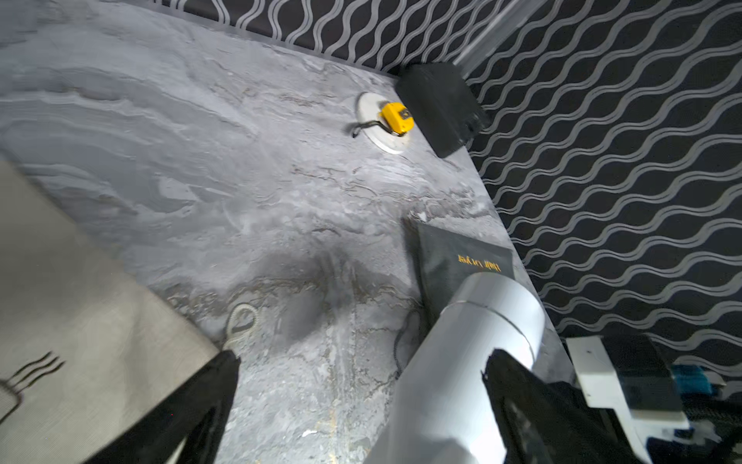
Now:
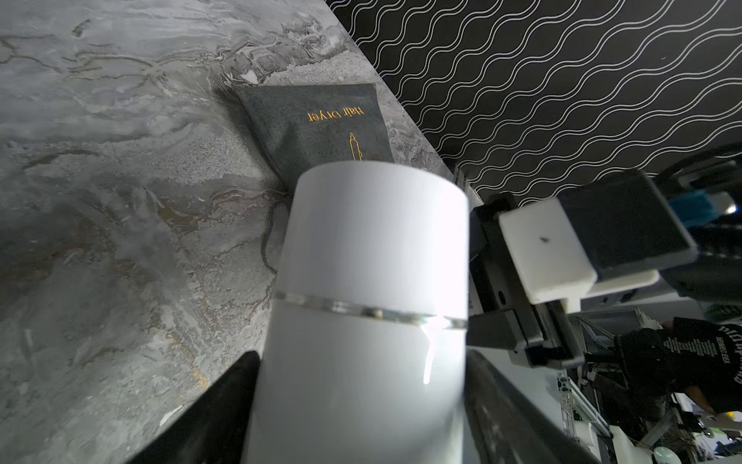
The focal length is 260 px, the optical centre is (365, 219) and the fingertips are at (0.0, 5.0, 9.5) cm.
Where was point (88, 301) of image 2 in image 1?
[305, 318]
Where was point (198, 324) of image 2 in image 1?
[345, 373]
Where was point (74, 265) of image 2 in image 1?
[309, 292]
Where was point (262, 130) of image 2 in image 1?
[424, 255]
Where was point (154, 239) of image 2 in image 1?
[344, 298]
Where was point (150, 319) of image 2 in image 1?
[324, 350]
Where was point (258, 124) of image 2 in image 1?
[423, 250]
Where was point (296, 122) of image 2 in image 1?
[449, 258]
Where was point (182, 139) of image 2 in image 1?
[377, 242]
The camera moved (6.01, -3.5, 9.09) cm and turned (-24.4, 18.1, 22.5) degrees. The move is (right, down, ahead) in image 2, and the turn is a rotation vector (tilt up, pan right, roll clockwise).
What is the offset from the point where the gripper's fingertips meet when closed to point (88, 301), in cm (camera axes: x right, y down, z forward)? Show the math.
Same point in image 1: (305, 318)
Lens distortion: small
Corrected for the turn = (305, 318) rotated by (24.4, -18.1, -22.5) degrees = (243, 241)
Disparity in x = 243 - 88 = 155 px
Pixels from centre = 243 - 365 = -122 px
Depth = (focal length · move right - pixels from centre · move ahead) / disparity = (260 · 6.01 - (-122) · 9.09) / 155 = (1562.6 - (-1108.98)) / 155 = 2671.58 / 155 = 17.2 cm
Right of the camera ≈ -18.4 cm
Down from the camera ≈ 5.1 cm
Offset = (right, down, depth) - fingertips = (-18.4, 5.1, 17.2) - (0.0, 5.0, 9.5) = (-18.4, 0.1, 7.7) cm
If I closed now, would that point be between the fingertips? no
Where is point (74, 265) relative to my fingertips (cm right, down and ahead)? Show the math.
Same point in image 1: (309, 292)
Lens distortion: small
Corrected for the turn = (309, 292) rotated by (24.4, -18.1, -22.5) degrees = (233, 217)
Disparity in x = 233 - 74 = 159 px
Pixels from centre = 233 - 365 = -132 px
Depth = (focal length · move right - pixels from centre · move ahead) / disparity = (260 · 6.01 - (-132) · 9.09) / 159 = (1562.6 - (-1199.88)) / 159 = 2762.48 / 159 = 17.4 cm
Right of the camera ≈ -19.6 cm
Down from the camera ≈ 2.9 cm
Offset = (right, down, depth) - fingertips = (-19.6, 2.9, 17.4) - (0.0, 5.0, 9.5) = (-19.6, -2.1, 7.9) cm
If I closed now, would that point be between the fingertips? no
